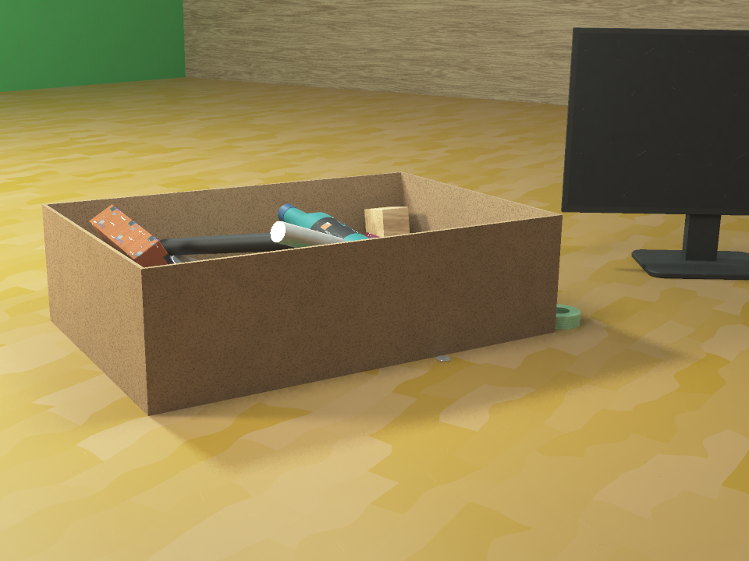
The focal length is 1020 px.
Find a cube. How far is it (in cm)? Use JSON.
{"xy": [387, 220], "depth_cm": 164.1}
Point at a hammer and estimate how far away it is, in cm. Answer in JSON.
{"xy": [250, 241], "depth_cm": 135.4}
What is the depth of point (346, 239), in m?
1.377
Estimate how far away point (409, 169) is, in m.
2.798
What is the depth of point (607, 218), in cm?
221.0
